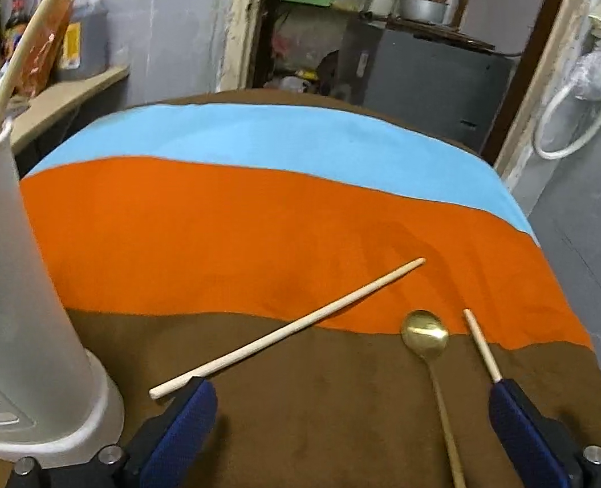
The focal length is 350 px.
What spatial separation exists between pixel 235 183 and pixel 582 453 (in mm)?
267

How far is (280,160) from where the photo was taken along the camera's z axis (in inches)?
12.23

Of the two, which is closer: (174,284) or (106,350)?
(106,350)

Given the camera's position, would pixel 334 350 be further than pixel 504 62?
No

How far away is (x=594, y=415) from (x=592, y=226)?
0.680 meters

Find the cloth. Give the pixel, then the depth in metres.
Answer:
(273, 228), 0.240 metres

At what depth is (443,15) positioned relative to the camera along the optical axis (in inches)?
43.50

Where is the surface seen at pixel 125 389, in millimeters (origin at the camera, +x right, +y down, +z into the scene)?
(-85, 65, 142)

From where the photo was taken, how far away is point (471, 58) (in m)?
0.941

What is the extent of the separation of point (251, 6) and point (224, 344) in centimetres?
69.3

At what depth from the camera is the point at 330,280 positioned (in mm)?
212

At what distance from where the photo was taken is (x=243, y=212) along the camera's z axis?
0.813 ft

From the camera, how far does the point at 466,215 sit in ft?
0.994

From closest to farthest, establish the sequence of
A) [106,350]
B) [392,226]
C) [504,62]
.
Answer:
1. [106,350]
2. [392,226]
3. [504,62]

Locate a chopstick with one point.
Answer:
[30, 36]

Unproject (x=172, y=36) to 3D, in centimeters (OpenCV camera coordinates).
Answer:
(-27.5, -42.8, 59.8)

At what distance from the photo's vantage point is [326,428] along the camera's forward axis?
138 mm

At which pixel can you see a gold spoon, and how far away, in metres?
(439, 399), 0.153 metres

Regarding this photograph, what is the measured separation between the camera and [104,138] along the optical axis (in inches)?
12.42

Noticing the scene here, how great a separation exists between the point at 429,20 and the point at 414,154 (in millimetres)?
1120
